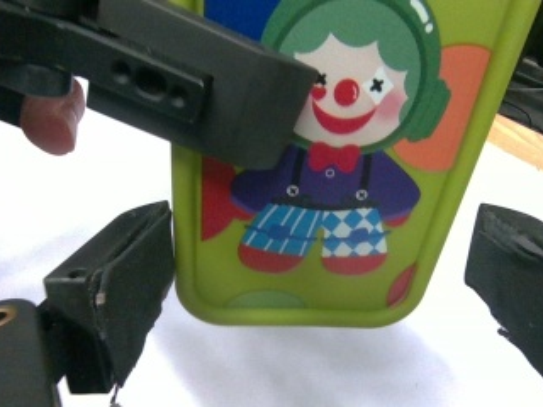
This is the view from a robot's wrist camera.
Estimate how far from the lens the case at <331, 170> is.

roughly 9.0cm

Tell me if point <146, 173> is nearer to the camera than 60cm.

yes

I want the one farther from the camera, point <111, 323> or point <421, 326>.

point <421, 326>

What's the depth of point <44, 273> in this frame?

roughly 23.9cm

What is the distance between the camera and point <128, 68>?

roughly 6.6cm

